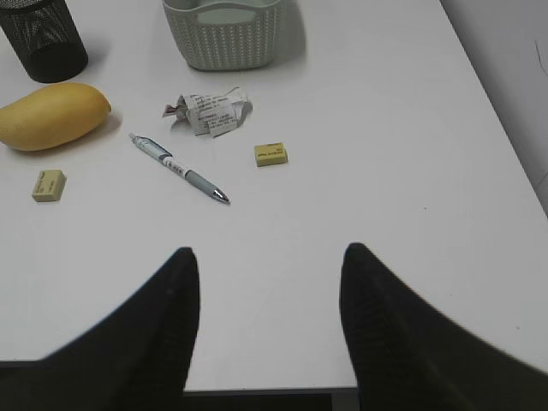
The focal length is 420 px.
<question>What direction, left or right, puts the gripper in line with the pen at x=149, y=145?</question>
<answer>left</answer>
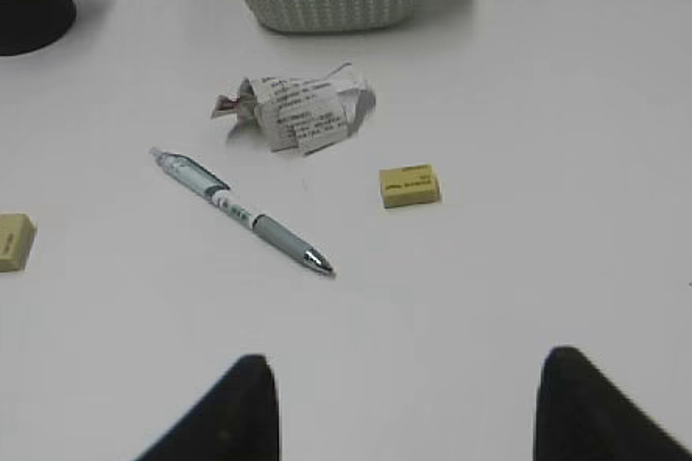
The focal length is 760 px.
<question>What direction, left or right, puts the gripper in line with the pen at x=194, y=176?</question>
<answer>left</answer>
